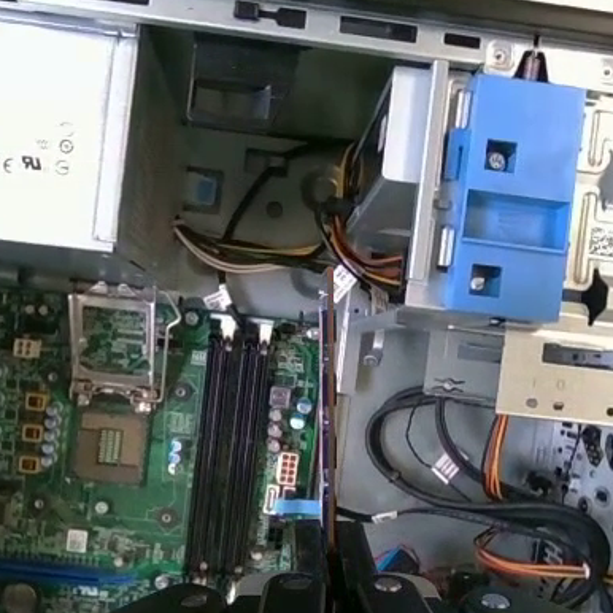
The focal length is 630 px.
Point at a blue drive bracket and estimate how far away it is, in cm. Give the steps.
Location: (513, 156)
Opposite edges: (493, 317), (522, 79)
Apparent span = √((522 - 493)² + (317 - 79)²) = 240 px
Actual span ≈ 8.3 cm
Depth = focal length × actual span / apparent span = 630 × 8.3 / 240 = 21.8 cm
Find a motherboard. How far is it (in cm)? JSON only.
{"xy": [62, 497], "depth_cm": 36.7}
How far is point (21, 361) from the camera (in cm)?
36.2
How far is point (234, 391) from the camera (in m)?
0.362
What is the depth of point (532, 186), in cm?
21.6
